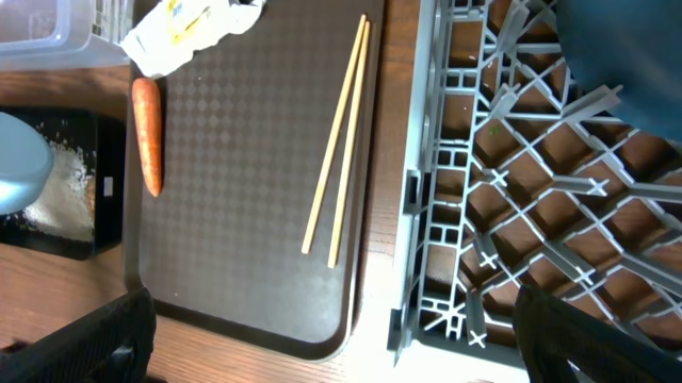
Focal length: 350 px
Input: Find the depth of the pair plainly located at (333, 139). Measure in inches. Leave out the unit.
Output: 13.4
Input: Is the spot at pixel (531, 40) nearer the camera than the spot at pixel (90, 169), or is it the reverse?
Output: spot at pixel (531, 40)
Input: Which is farther away in this picture, the spot at pixel (126, 250) or the spot at pixel (572, 21)?
Output: spot at pixel (126, 250)
Input: is the spot at pixel (299, 196) behind the spot at pixel (92, 125) depth-wise
(yes/no)
Output: no
Input: Find the real distance, not the image one, between the spot at pixel (531, 40) and the pair plainly located at (333, 139). Measure in inches. Leave out the unit.
Output: 7.4
Input: The spot at pixel (161, 289) is how far from the camera? Measure in inches. Leave out the unit.
Output: 16.9
Input: Distance between the spot at pixel (572, 21) and the spot at pixel (92, 125) please
Measure in inches. Leave out the unit.
Output: 20.8
